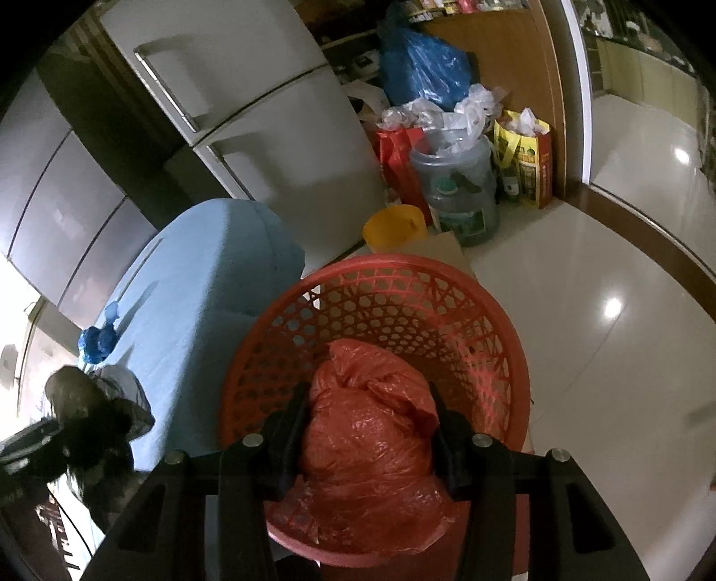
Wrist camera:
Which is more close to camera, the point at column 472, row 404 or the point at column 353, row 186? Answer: point at column 472, row 404
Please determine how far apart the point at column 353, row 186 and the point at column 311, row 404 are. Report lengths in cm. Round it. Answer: 96
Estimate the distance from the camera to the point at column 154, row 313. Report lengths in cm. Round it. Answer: 28
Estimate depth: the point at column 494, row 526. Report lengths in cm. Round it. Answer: 4
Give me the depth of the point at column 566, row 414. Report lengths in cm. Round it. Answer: 51
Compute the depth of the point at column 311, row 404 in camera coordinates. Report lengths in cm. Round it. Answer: 10
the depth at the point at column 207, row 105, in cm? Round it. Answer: 52
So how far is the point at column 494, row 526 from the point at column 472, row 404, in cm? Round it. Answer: 22
